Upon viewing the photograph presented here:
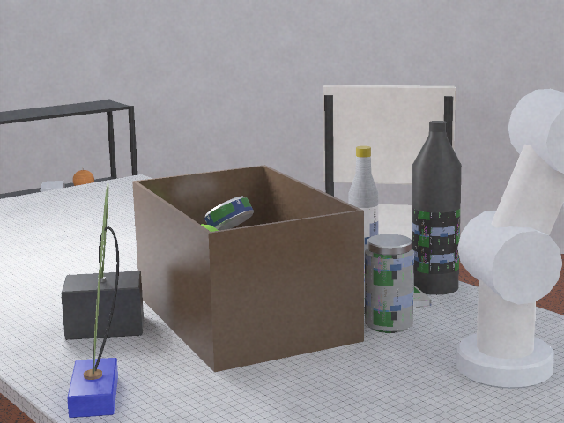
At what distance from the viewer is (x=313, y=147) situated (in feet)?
14.356

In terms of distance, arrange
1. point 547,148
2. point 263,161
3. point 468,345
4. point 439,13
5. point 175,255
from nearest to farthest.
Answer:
1. point 547,148
2. point 468,345
3. point 175,255
4. point 439,13
5. point 263,161

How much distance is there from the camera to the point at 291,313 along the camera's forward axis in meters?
1.578

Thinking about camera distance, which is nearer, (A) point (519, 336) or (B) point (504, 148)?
(A) point (519, 336)

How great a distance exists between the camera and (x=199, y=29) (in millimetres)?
4341

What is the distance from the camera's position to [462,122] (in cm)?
421.9

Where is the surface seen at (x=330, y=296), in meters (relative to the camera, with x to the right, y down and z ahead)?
(0.077, 0.134, 1.602)

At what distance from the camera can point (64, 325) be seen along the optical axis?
5.493 feet

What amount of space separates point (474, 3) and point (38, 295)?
2.698m

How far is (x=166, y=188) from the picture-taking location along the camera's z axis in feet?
6.053

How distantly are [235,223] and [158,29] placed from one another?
2.714 m

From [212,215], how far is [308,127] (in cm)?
260.8

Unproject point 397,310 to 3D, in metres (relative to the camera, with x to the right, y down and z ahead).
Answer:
(0.188, 0.162, 1.665)

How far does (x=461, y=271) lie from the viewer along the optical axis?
160.64 inches

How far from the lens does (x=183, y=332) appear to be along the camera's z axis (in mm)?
1659

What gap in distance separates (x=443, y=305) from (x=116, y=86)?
2.956 meters

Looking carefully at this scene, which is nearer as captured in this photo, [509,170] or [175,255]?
[175,255]

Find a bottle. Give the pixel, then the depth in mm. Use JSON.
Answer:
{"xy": [436, 213], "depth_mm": 1813}

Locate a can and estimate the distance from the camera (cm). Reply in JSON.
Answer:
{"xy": [229, 213], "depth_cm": 177.6}
